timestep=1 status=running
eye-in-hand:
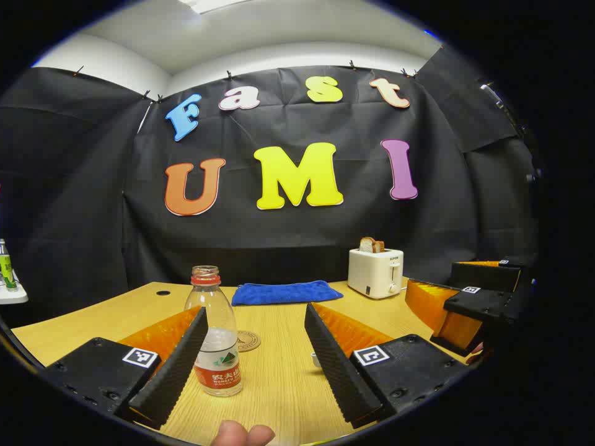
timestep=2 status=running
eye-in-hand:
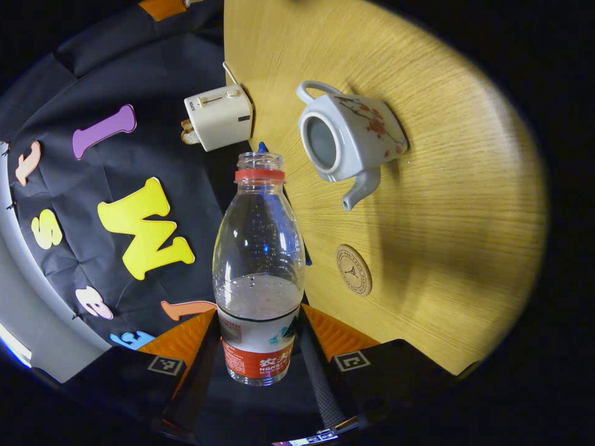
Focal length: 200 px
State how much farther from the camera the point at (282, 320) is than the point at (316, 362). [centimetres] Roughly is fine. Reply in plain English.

Depth-wise, the point at (282, 320) exceeds the point at (316, 362) by 3 cm.

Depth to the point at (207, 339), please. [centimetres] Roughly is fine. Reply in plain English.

The range from the camera to the point at (207, 339) is 9 cm.

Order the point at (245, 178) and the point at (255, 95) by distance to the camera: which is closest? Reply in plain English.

Measured from the camera, the closer of the point at (245, 178) and the point at (255, 95) is the point at (245, 178).

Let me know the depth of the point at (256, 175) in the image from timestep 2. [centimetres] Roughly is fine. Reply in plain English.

Looking through the camera, the point at (256, 175) in the image from timestep 2 is about 10 cm away.

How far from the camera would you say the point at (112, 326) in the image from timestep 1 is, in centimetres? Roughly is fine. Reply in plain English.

The point at (112, 326) in the image from timestep 1 lies at roughly 24 cm from the camera.

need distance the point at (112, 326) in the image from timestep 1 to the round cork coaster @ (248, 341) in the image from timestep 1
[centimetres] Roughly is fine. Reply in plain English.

Measured point to point, the point at (112, 326) in the image from timestep 1 and the round cork coaster @ (248, 341) in the image from timestep 1 are 33 cm apart.

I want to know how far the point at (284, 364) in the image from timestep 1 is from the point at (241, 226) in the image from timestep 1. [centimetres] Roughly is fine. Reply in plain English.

Taking depth into account, the point at (284, 364) in the image from timestep 1 and the point at (241, 226) in the image from timestep 1 are 57 cm apart.

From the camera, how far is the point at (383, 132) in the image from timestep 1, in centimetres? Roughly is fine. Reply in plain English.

The range from the camera to the point at (383, 132) in the image from timestep 1 is 80 cm.

